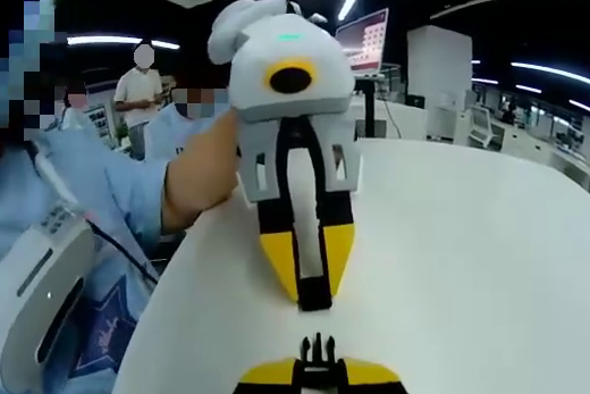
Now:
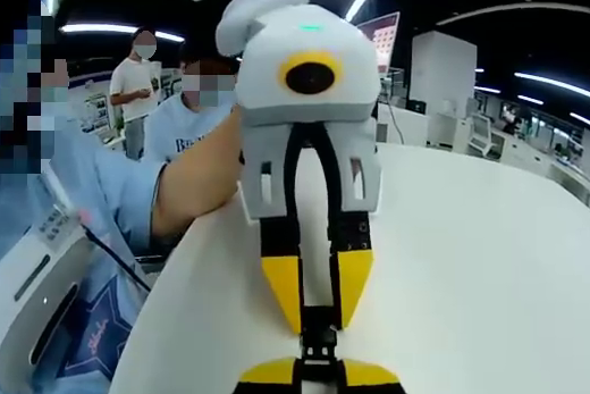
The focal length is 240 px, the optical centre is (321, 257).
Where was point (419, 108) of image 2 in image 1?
[418, 102]
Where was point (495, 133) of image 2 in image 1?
[495, 124]
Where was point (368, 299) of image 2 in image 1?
[358, 277]
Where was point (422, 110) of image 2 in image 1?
[421, 105]
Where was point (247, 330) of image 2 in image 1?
[247, 308]
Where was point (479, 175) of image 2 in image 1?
[474, 164]
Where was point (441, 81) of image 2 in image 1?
[439, 74]
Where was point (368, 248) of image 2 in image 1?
[350, 222]
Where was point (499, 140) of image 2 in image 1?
[500, 131]
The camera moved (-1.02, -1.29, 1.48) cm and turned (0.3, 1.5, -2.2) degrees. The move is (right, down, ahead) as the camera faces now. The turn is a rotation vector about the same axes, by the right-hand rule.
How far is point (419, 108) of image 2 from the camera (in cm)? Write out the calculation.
Same point in image 1: (418, 102)
Lens distortion: too large to triangulate
Estimated depth ≈ 385.9 cm
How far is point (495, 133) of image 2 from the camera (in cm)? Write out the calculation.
Same point in image 1: (495, 124)
Lens distortion: too large to triangulate
Estimated depth ≈ 222.2 cm
